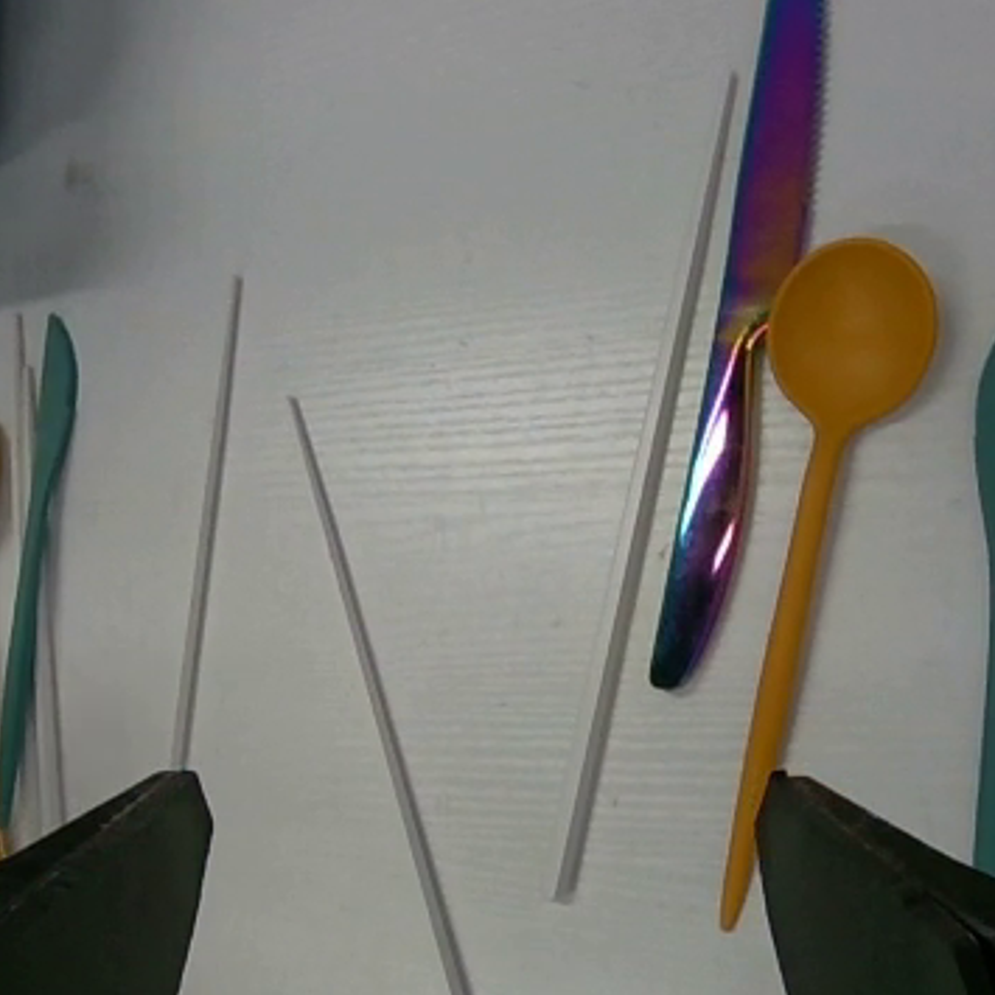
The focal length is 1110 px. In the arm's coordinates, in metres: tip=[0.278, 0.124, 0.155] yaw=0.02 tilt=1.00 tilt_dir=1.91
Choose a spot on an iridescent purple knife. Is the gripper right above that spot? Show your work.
Iridescent purple knife: pixel (786, 79)
Going straight down, the gripper lands at: (746, 759)
Offset right in the picture ≈ 0.018 m
Offset up in the picture ≈ 0.179 m
Picture right, in the arm's axes = (cos(yaw), sin(yaw)) = (cos(0.02), sin(0.02)) = (1.000, 0.020)
Picture up, in the arm's axes = (-sin(yaw), cos(yaw)) = (-0.020, 1.000)
Move = offset right × picture right + offset up × picture up = 0.018 × (1.000, 0.020) + 0.179 × (-0.020, 1.000) = (0.014, 0.179) m
New position = tip + move = (0.278, 0.124) + (0.014, 0.179) = (0.292, 0.303) m
Distance to move = √(0.014² + 0.179²) = 0.180 m
Lined up (within 0.02 m)? 0.180 ≥ 0.02, so no
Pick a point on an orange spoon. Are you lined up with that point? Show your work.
Orange spoon: pixel (856, 318)
Going straight down, the gripper lands at: (746, 759)
Offset right in the picture ≈ 0.033 m
Offset up in the picture ≈ 0.109 m
Picture right, in the arm's axes = (cos(yaw), sin(yaw)) = (cos(0.02), sin(0.02)) = (1.000, 0.020)
Picture up, in the arm's axes = (-sin(yaw), cos(yaw)) = (-0.020, 1.000)
Move = offset right × picture right + offset up × picture up = 0.033 × (1.000, 0.020) + 0.109 × (-0.020, 1.000) = (0.031, 0.110) m
New position = tip + move = (0.278, 0.124) + (0.031, 0.110) = (0.309, 0.234) m
Distance to move = √(0.031² + 0.110²) = 0.114 m
Lined up (within 0.02 m)? 0.114 ≥ 0.02, so no
